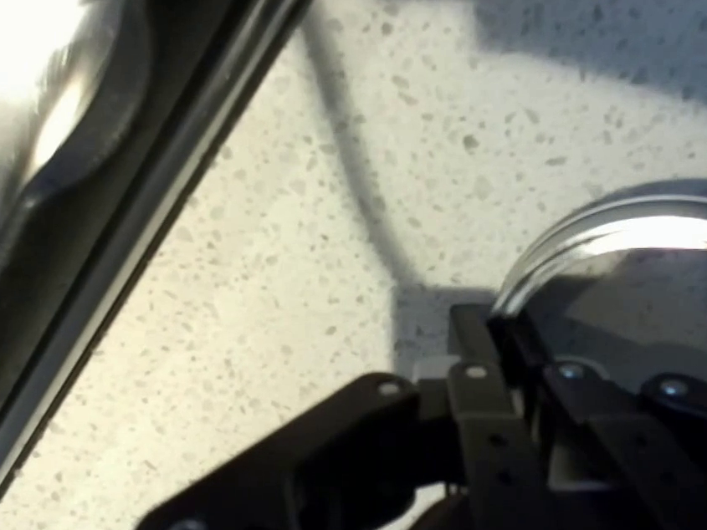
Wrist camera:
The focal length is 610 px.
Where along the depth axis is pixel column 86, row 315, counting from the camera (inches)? 6.6in
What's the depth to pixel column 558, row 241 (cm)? 15.6cm
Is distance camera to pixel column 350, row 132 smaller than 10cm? No
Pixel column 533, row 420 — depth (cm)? 13.0cm
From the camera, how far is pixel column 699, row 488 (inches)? 3.3in
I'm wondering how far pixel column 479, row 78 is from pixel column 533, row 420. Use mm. 82mm
